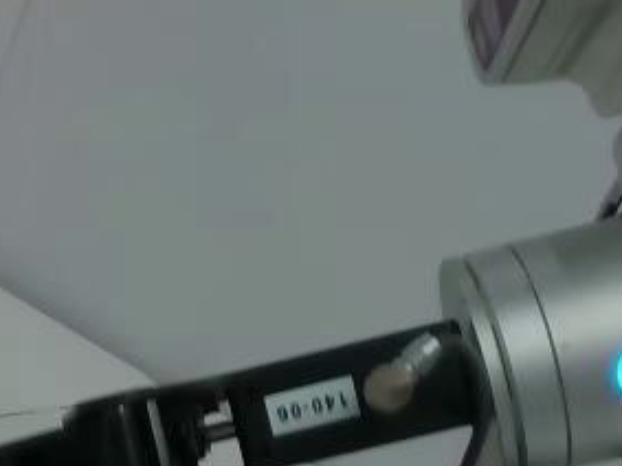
- Estimate the distance from the camera to the pale wall at (262,69). [millimeters]
= 807
- What's the 3D distance the spot at (80,89) to the pale wall at (262,69) (millimeters)?
= 127
- How far away does the spot at (458,16) sit from the point where this was shot (millimeters)?
= 763
- If I drew a straight line from the spot at (346,20) to the spot at (423,69), how long would it be (millimeters)?
= 55
- Say how far the spot at (453,9) is from the spot at (458,16). [millimeters]
= 5
- What's the camera depth reading for the spot at (80,89) (millimeters)?
= 854
- From the camera's point of view, is the spot at (423,69) more than 1000 mm away?
= No.
